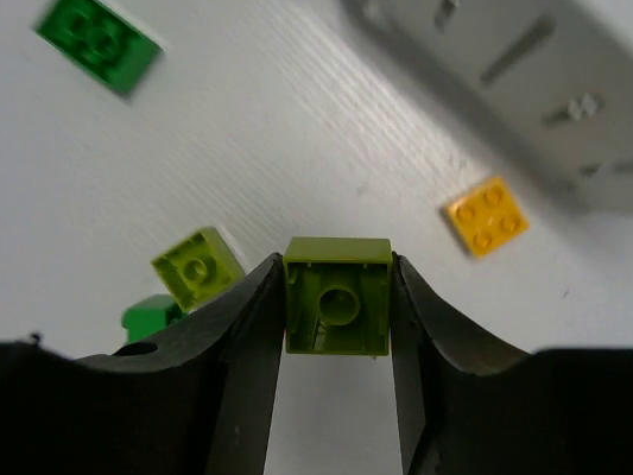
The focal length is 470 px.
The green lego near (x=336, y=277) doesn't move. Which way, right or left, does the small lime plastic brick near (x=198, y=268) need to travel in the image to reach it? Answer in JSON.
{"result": "right"}

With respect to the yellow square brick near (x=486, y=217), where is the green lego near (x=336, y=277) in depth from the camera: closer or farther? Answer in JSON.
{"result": "closer"}

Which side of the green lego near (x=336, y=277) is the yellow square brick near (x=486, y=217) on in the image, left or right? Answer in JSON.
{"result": "right"}

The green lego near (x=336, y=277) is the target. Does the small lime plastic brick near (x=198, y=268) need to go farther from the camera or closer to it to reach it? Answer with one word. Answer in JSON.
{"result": "closer"}

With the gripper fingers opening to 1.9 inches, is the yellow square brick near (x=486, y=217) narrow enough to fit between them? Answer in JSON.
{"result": true}

